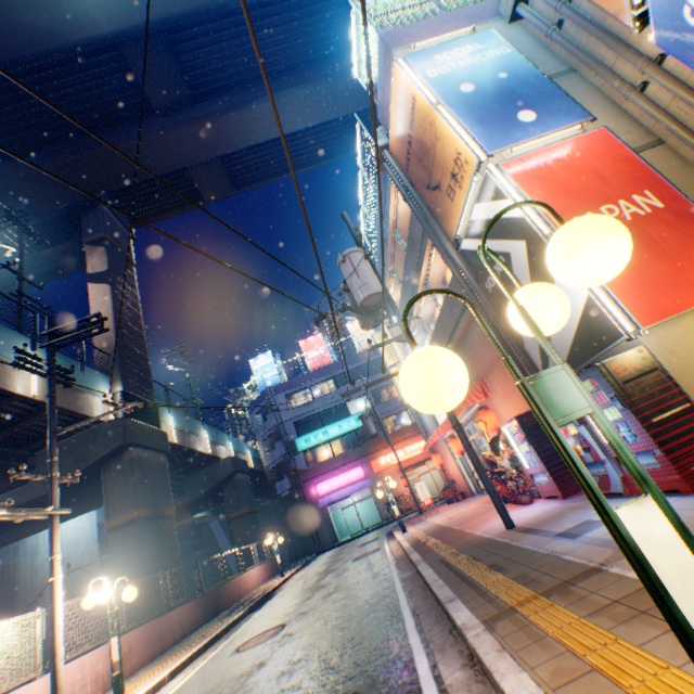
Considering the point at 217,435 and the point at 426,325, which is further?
the point at 217,435

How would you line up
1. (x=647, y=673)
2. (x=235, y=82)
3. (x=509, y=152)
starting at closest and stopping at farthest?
1. (x=647, y=673)
2. (x=509, y=152)
3. (x=235, y=82)

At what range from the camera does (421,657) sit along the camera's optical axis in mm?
4055

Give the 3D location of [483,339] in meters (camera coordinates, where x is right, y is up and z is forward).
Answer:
(4.44, 0.23, 11.33)

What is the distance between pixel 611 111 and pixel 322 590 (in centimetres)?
1528

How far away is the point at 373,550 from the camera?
15.7 m

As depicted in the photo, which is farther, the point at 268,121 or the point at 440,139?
the point at 268,121

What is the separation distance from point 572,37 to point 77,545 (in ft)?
112

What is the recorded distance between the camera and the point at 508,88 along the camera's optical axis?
8.43m

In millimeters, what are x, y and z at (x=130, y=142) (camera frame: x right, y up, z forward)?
(-12556, 11864, 20141)

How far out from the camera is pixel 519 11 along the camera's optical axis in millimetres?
9016

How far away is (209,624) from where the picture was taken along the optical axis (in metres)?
13.1

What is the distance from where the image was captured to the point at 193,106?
2081 centimetres

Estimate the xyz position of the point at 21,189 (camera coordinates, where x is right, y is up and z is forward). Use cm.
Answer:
(-1887, 914, 2009)

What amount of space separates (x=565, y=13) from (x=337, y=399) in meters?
30.6

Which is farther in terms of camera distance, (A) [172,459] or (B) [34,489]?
(A) [172,459]

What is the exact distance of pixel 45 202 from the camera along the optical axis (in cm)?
2114

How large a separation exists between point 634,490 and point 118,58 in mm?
27117

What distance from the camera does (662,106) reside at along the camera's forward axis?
7.20 m

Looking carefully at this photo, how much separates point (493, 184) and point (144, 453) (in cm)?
1811

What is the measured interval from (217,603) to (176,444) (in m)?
10.1

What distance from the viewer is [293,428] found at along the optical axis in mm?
34156

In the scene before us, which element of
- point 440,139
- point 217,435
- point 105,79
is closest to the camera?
point 440,139
